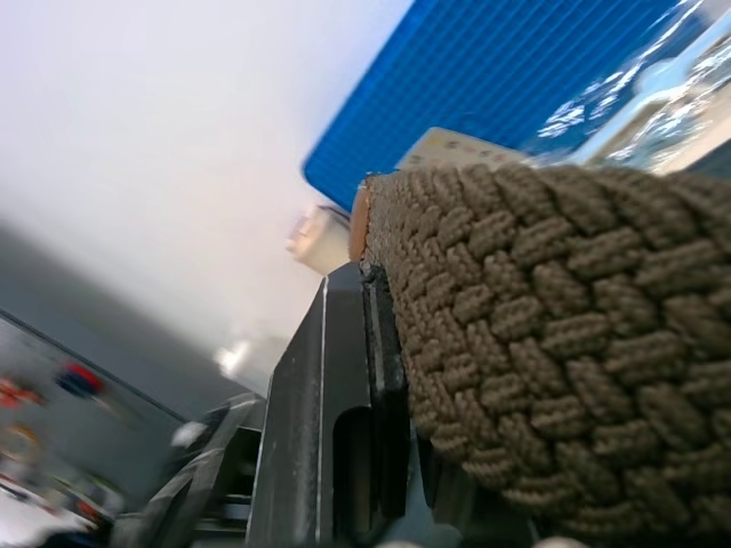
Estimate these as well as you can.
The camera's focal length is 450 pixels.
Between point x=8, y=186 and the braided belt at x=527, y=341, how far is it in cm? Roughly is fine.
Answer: 106
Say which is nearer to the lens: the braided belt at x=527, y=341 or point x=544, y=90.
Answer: braided belt at x=527, y=341
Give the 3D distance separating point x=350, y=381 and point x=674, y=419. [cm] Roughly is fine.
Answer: 4
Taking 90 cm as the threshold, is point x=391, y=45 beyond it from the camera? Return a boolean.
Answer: false
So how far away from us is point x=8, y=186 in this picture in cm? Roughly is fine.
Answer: 83
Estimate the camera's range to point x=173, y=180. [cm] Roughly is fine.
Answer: 75
